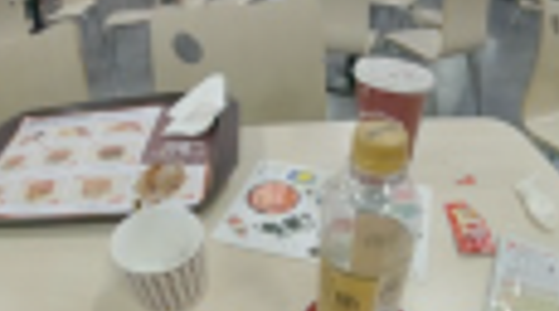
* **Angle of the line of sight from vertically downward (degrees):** 57
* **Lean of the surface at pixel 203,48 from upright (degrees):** 13
